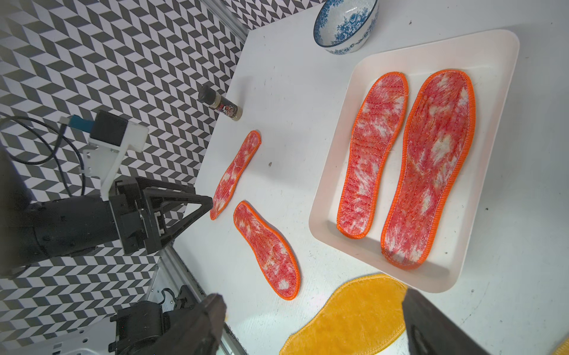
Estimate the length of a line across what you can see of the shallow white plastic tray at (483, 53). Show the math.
True span ≈ 27.8 cm
Edges: (378, 269), (438, 41)
Span in pixels = √((438 − 378)² + (269 − 41)²) = 236 px
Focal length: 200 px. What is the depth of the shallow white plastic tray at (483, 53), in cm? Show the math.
Depth = focal length × true span / span in pixels = 200 × 27.8 / 236 = 23.6 cm
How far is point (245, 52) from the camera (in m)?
0.626
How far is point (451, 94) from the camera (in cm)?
24.9
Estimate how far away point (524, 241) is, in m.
0.190
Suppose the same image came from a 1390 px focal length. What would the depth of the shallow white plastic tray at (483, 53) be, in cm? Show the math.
Depth = focal length × true span / span in pixels = 1390 × 27.8 / 236 = 163.7 cm
